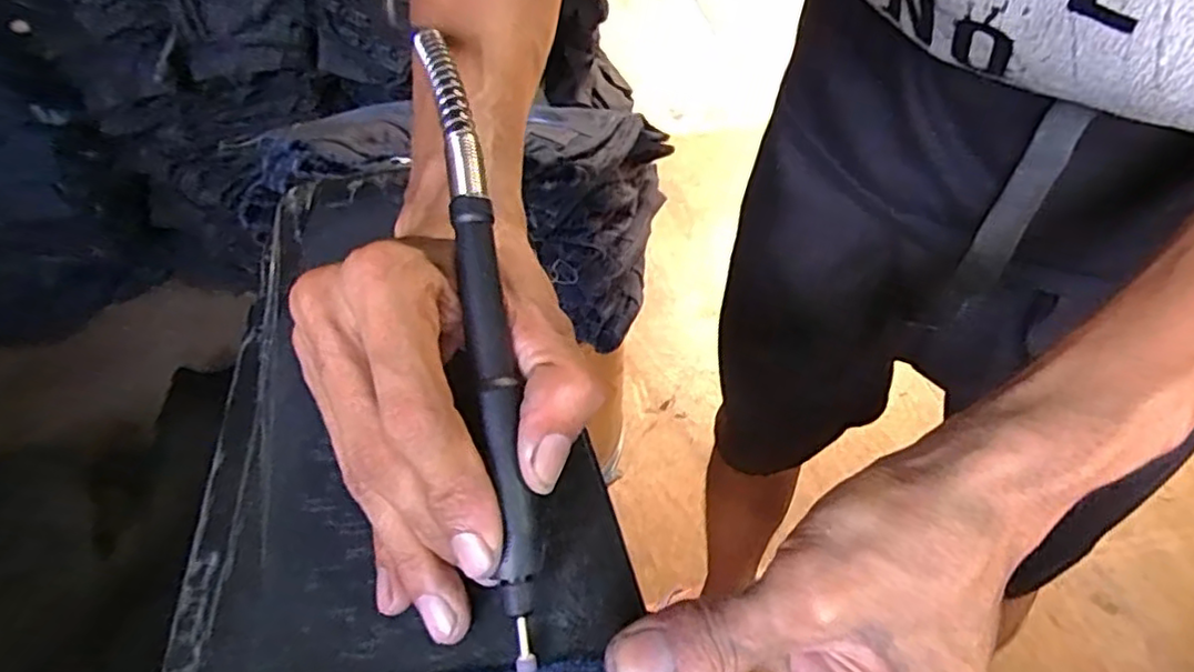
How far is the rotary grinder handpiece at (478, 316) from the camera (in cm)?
23.3
